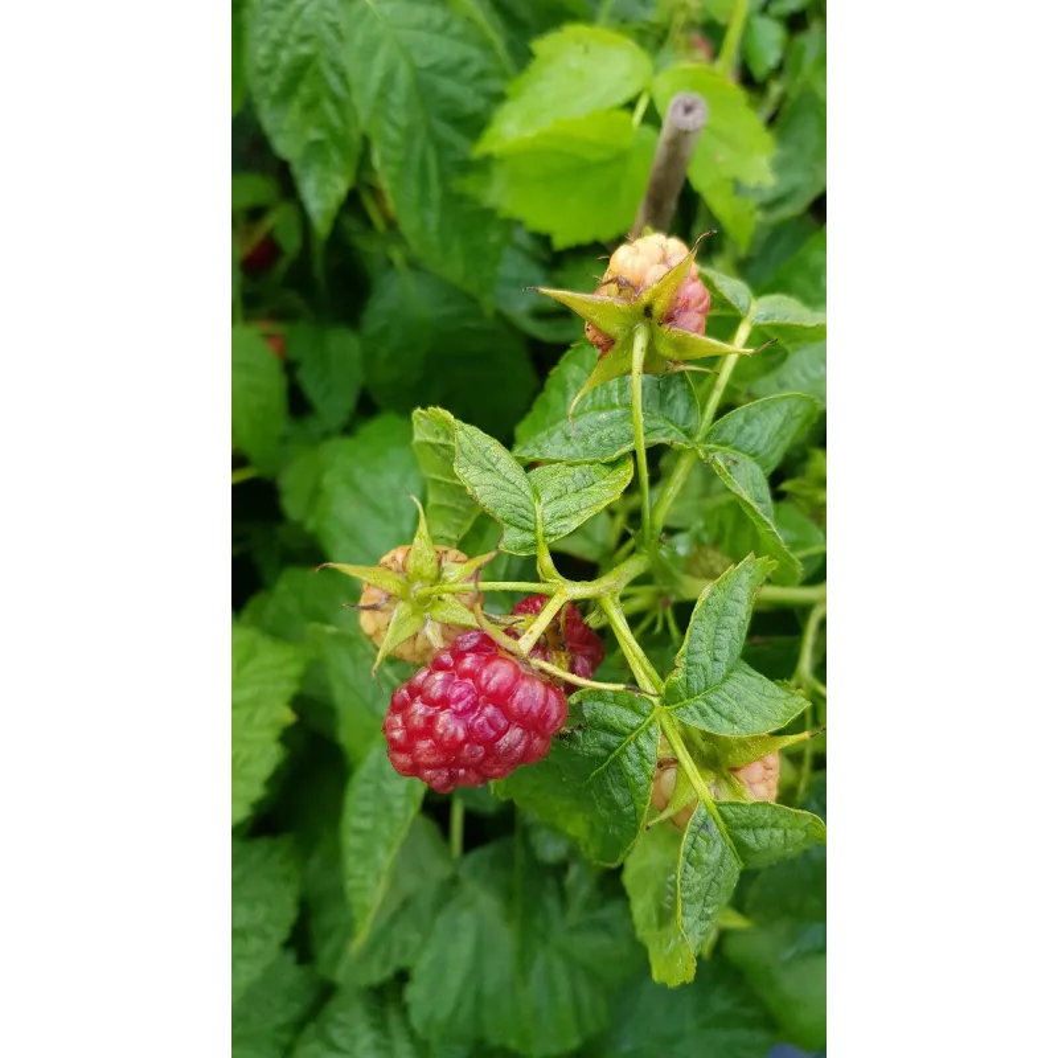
nearer the camera? the green leaf near (258,712) or the green stem near (704,426) -> green stem
width of the ripe red raspberry near (471,716)? Give it in inches. Leave out the unit. -> 0.8
How much does the green sepal near (599,310) measure along its longest side? Give it in inches. Leave out the unit. -> 0.5
How wide is the calyx of berry near (647,304), for grasping purposes? Give it in inches. Leave out the unit. -> 0.8
